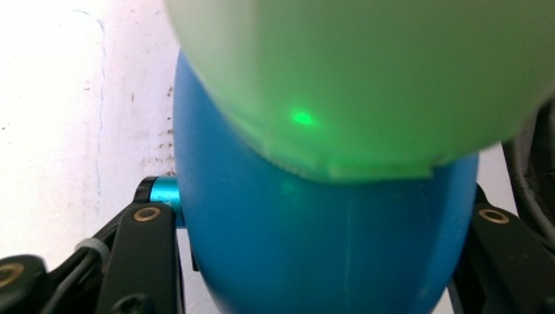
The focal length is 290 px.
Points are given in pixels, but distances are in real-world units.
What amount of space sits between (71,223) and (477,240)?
0.245 metres

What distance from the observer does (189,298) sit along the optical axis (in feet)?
0.629

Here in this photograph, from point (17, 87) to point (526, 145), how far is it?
424 millimetres

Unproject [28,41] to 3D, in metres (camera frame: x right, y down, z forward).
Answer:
(-0.211, -0.098, 0.239)

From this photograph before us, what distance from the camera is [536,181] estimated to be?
0.770 ft

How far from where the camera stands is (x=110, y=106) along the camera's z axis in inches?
8.80

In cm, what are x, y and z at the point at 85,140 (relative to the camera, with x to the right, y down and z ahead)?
(-14.9, -1.3, 21.9)

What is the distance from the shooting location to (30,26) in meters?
0.242

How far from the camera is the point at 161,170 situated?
0.211m

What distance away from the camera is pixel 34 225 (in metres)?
0.208

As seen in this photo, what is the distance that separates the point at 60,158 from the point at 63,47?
96mm

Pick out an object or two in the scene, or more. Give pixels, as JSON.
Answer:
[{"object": "bottle", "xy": [327, 241]}]

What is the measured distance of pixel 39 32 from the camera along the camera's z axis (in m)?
0.241

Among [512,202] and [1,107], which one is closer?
[512,202]

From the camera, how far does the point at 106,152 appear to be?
0.216 metres

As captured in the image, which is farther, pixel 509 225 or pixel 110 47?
pixel 110 47

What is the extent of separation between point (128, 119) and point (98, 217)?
0.076 meters

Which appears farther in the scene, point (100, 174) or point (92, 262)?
point (100, 174)
